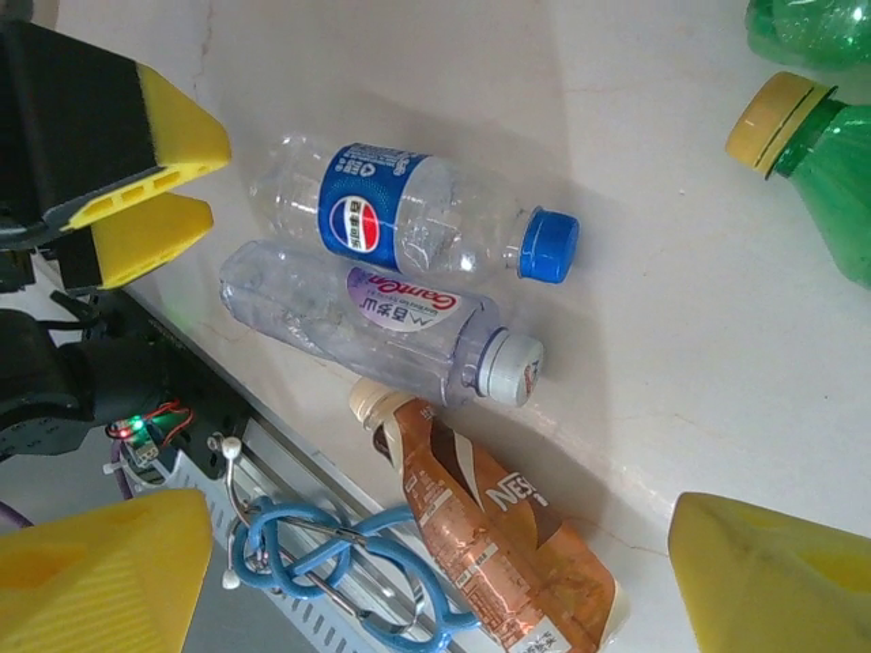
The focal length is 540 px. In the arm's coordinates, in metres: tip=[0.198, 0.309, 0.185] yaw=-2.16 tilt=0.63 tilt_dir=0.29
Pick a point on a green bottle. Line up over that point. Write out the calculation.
Green bottle: pixel (794, 33)
Where the gripper would land: (626, 374)
Gap right in the picture ≈ 0.055 m
Gap up in the picture ≈ 0.119 m
Picture right, in the arm's axes = (cos(yaw), sin(yaw)) = (cos(-2.16), sin(-2.16)) = (-0.556, -0.831)
Picture up, in the arm's axes = (-sin(yaw), cos(yaw)) = (0.831, -0.556)
Move = gap right * picture right + gap up * picture up = 0.055 * (-0.556, -0.831) + 0.119 * (0.831, -0.556) = (0.068, -0.112) m
Target = tip + move = (0.198, 0.309) + (0.068, -0.112) = (0.266, 0.197) m
Length of the move = sqrt(0.068^2 + (-0.112)^2) = 0.131 m
Already lined up (within 0.02 m)? 0.131 >= 0.02, so no
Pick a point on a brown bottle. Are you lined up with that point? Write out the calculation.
Brown bottle: pixel (542, 595)
Where the gripper would land: (626, 374)
Gap right in the picture ≈ -0.019 m
Gap up in the picture ≈ -0.083 m
Picture right, in the arm's axes = (cos(yaw), sin(yaw)) = (cos(-2.16), sin(-2.16)) = (-0.556, -0.831)
Picture up, in the arm's axes = (-sin(yaw), cos(yaw)) = (0.831, -0.556)
Move = gap right * picture right + gap up * picture up = -0.019 * (-0.556, -0.831) + (-0.083) * (0.831, -0.556) = (-0.058, 0.062) m
Target = tip + move = (0.198, 0.309) + (-0.058, 0.062) = (0.140, 0.371) m
Length of the move = sqrt((-0.058)^2 + 0.062^2) = 0.085 m
Lined up (within 0.02 m)? 0.085 >= 0.02, so no
